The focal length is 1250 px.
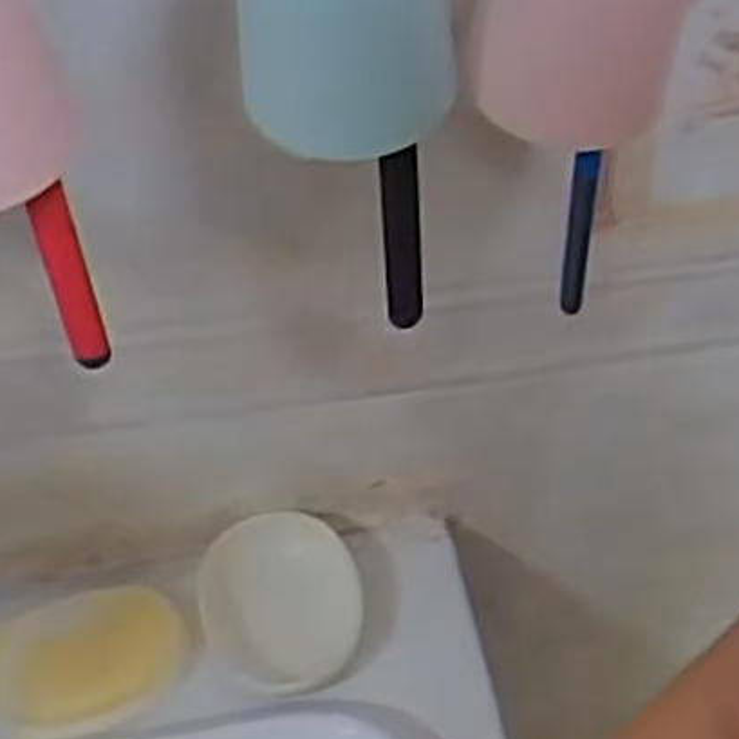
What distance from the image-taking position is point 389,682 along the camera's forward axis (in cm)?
72.0

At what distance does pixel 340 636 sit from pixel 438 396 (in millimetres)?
153

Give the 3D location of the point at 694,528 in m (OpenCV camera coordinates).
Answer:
(0.230, 0.112, 0.870)

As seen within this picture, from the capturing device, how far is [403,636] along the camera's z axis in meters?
0.744

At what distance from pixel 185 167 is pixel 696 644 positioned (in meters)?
0.631

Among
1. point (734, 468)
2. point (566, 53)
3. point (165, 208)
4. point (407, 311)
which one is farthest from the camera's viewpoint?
point (734, 468)

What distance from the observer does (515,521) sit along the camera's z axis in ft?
2.723

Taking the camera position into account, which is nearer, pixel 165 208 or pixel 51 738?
pixel 165 208

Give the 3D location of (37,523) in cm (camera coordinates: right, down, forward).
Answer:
(-20.0, 9.3, 76.6)

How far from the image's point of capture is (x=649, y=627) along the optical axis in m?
0.984

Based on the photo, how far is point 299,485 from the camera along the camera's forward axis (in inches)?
30.83

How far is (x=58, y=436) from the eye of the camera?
2.372 ft

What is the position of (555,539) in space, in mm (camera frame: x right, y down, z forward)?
(128, 116, 849)

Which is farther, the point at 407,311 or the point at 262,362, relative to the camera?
the point at 262,362

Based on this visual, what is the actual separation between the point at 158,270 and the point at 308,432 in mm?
159

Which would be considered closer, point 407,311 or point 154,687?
point 407,311

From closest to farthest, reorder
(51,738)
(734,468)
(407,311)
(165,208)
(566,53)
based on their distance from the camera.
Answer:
(566,53)
(407,311)
(165,208)
(51,738)
(734,468)

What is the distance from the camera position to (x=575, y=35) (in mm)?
421

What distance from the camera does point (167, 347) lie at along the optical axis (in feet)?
2.265

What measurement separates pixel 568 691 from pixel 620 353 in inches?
16.19

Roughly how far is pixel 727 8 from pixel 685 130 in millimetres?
67

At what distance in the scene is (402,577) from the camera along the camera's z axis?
77.8 centimetres

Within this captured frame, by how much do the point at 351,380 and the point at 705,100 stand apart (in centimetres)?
25.4
